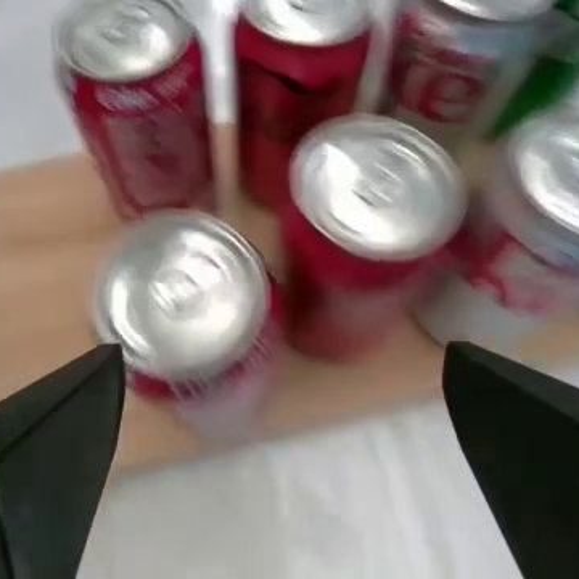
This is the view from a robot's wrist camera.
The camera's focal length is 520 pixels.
Shift needed to aim at the Diet Coke can at <372, 219>, excluding any forward motion? Answer in cm.
Answer: 3.3 to the right, then 1.7 up
Move the jaws to point at the red Coca-Cola can at <129, 50>: how far each way? Answer in cm.
Answer: 5.3 to the left, then 7.2 up
How far back from the lens is the red Coca-Cola can at <129, 50>? Answer in cm. Leave out the unit.
Answer: 20.3
